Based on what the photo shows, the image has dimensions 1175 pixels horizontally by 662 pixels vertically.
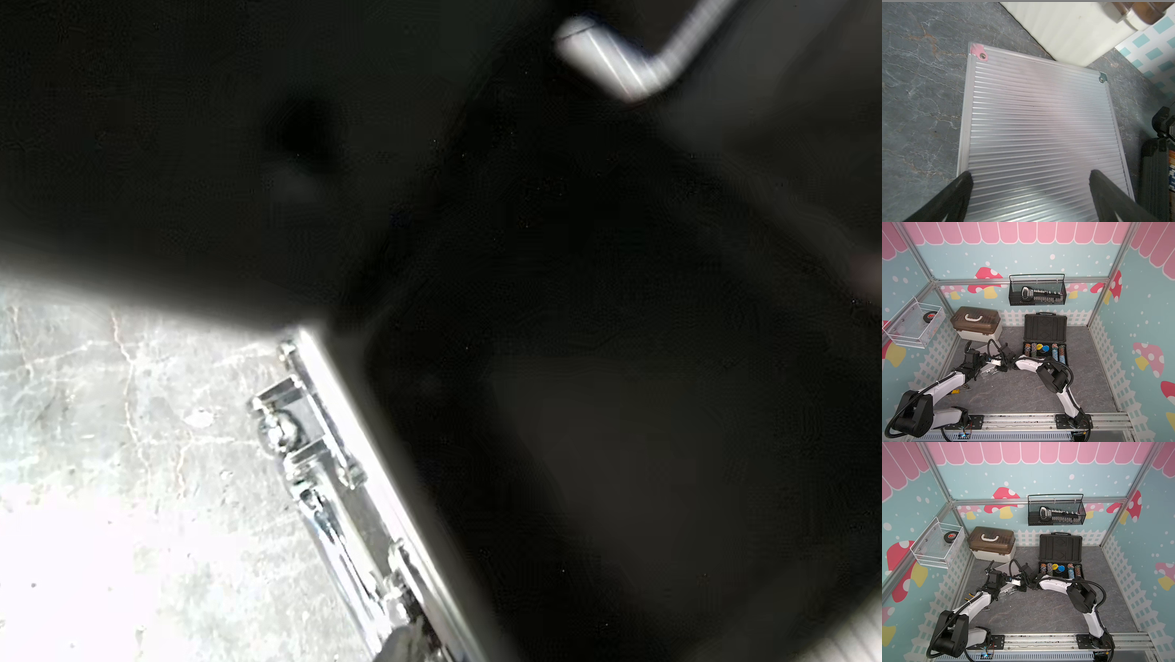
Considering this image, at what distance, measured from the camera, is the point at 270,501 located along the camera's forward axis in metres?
0.157

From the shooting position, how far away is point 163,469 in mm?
158

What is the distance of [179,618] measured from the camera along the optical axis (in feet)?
0.477

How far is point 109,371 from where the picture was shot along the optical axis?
16.6 cm

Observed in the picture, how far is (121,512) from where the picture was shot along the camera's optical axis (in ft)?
0.503

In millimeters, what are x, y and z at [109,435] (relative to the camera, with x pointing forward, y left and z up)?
(160, 90, -28)

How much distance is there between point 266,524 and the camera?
15.5 cm

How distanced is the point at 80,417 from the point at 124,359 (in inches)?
0.70

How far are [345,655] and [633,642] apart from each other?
7.6 cm

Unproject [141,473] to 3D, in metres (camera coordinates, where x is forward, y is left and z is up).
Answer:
(0.157, 0.081, -0.037)

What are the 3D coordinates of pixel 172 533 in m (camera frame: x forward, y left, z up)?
(0.152, 0.071, -0.051)

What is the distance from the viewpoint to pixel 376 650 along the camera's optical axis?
0.145 metres

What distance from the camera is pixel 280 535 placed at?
0.154 m

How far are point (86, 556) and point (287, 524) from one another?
1.93 inches

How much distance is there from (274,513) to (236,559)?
1.4cm

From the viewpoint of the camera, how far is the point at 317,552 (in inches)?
6.02
